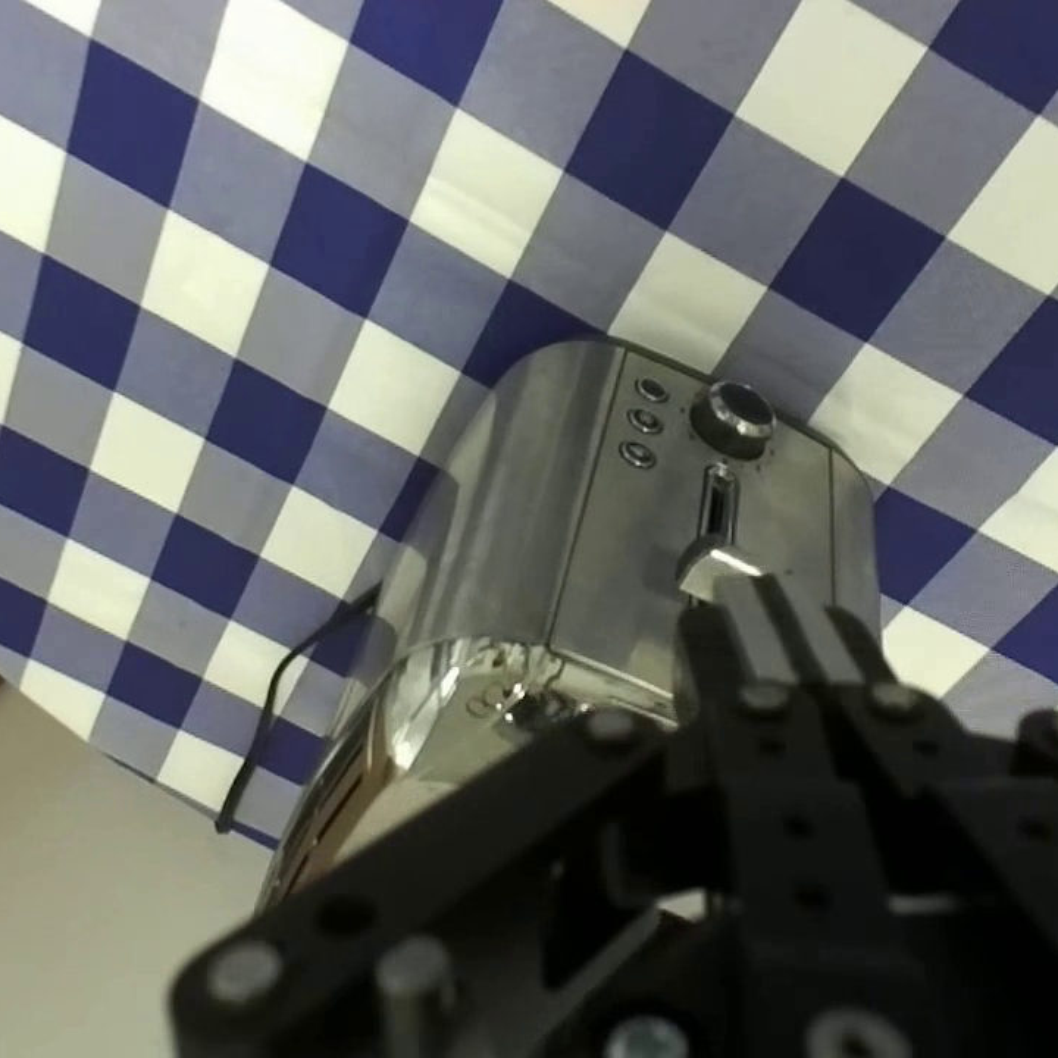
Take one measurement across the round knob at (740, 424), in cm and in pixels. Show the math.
True span ~ 2.6 cm
Edge pixels: (701, 395), (766, 444)
Span in the image = sqrt((766 - 701)**2 + (444 - 395)**2) = 81 px
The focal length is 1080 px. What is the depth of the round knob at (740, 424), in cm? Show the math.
Distance = focal length * true span / span in the image = 1080 * 2.6 / 81 = 34.7 cm
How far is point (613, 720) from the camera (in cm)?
11.9
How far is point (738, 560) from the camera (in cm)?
27.3
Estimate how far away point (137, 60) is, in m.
0.369
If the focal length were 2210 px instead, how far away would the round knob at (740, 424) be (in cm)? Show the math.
Distance = focal length * true span / span in the image = 2210 * 2.6 / 81 = 70.9 cm
